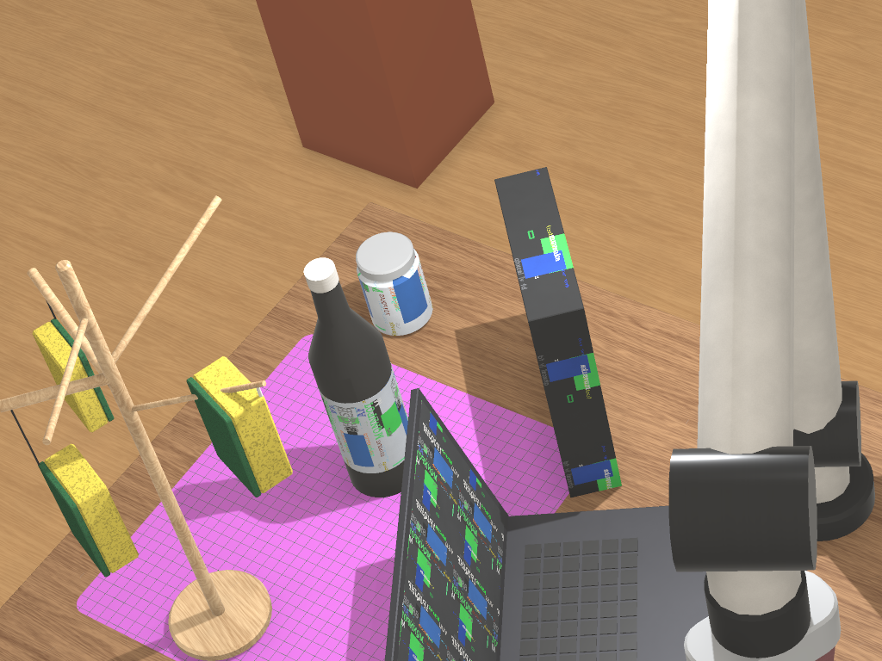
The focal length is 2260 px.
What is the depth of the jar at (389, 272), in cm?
250.1
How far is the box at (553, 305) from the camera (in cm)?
227.4
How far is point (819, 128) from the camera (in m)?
3.78
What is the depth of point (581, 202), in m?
3.77
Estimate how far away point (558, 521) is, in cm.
223.7
